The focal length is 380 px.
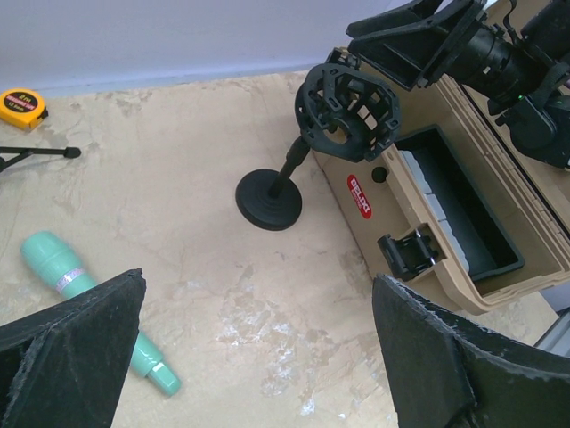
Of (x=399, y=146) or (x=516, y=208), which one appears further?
(x=399, y=146)

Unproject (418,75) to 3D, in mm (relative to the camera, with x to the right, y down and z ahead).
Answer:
(137, -142, 395)

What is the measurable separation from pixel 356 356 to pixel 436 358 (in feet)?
1.58

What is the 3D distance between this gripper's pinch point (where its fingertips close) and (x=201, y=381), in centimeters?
35.3

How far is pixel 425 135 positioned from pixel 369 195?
19.0cm

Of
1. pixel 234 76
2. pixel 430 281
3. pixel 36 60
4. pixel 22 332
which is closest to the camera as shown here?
pixel 22 332

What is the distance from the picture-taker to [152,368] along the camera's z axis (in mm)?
404

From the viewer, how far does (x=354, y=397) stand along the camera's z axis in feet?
1.65

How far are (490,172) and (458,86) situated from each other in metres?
0.17

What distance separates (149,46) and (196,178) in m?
0.24

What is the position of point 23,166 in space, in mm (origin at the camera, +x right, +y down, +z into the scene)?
(-347, -63, 498)

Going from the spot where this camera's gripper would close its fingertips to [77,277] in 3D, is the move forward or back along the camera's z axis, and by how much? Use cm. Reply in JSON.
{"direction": "forward", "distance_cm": 26.8}

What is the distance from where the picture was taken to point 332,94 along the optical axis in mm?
370

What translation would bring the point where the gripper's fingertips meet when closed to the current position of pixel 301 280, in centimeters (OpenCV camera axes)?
(3.4, 7.3, 41.9)

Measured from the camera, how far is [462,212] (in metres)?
0.65

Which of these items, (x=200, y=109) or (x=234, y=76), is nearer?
(x=200, y=109)

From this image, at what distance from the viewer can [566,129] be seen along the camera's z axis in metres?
0.39

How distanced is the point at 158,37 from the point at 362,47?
0.39 m

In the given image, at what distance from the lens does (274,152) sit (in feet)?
2.25

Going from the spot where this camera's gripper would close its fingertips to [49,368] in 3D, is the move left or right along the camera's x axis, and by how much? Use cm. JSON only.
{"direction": "left", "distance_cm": 4.2}

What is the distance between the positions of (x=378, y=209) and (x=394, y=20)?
0.846ft

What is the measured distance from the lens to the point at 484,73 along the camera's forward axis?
0.41 metres

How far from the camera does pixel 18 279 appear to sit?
0.43 metres

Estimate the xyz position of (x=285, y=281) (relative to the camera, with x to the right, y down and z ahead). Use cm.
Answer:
(0.0, 9.8, 55.6)

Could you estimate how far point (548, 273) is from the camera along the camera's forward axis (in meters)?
0.56

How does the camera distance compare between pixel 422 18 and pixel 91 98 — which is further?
pixel 91 98

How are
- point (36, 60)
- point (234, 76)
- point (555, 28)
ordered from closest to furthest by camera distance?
point (555, 28) → point (36, 60) → point (234, 76)
